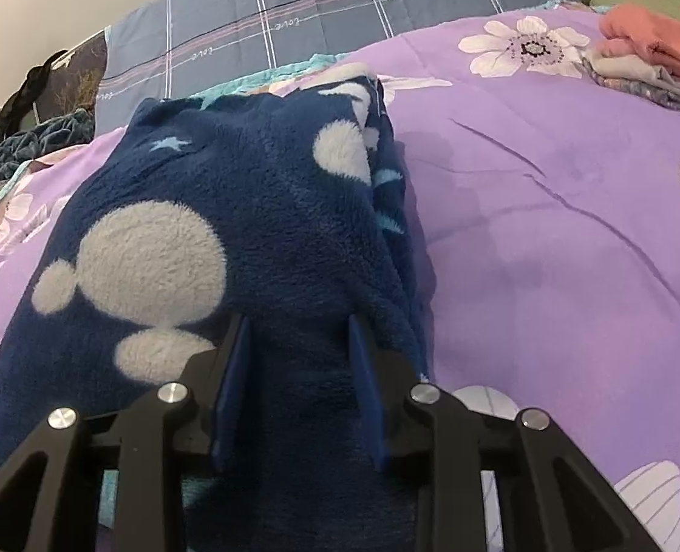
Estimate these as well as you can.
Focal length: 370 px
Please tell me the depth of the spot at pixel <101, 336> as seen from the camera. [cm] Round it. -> 11 cm
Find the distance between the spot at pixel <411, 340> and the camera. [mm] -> 119 mm
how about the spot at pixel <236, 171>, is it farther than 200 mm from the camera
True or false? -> False
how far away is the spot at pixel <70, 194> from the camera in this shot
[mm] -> 600 mm
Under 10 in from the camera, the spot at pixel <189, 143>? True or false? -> True
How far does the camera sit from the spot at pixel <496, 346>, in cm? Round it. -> 14 cm
